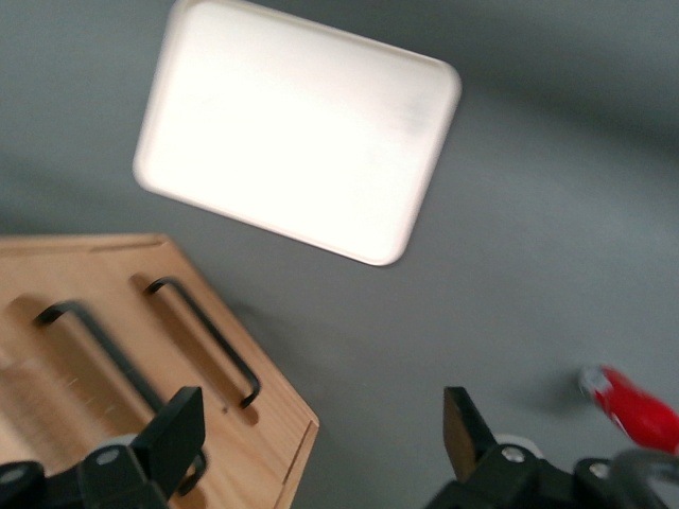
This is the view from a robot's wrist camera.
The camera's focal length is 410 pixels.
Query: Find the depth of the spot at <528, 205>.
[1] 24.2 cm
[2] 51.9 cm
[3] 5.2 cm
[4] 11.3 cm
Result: 2
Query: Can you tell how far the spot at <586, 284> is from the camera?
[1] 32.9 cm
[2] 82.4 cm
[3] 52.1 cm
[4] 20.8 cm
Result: 3
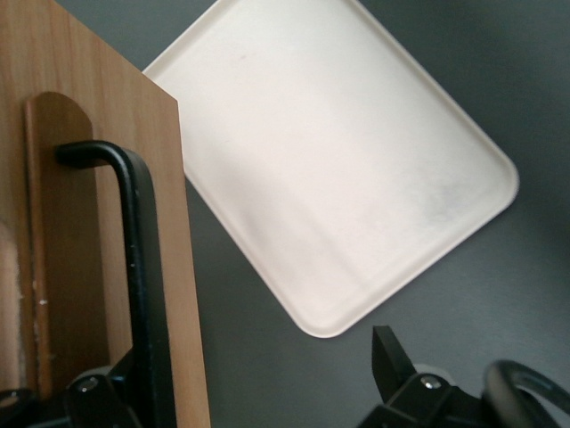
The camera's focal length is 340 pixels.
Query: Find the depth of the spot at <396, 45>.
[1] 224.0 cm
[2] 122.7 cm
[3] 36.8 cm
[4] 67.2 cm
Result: 3
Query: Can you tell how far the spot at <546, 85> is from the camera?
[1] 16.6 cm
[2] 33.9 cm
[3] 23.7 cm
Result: 2
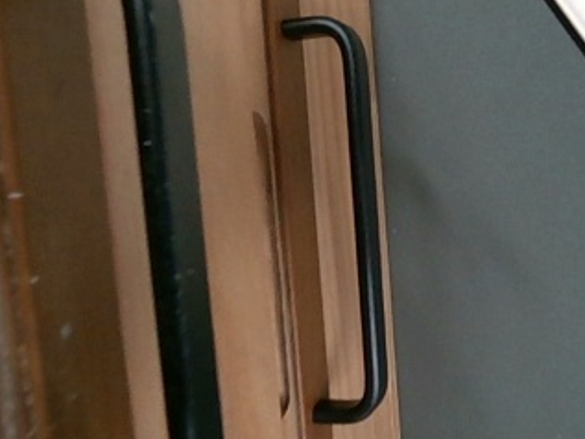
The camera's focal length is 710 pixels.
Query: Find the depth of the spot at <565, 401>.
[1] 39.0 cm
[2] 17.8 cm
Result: 1
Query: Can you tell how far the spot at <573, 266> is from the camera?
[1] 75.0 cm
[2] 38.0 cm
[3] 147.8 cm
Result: 2
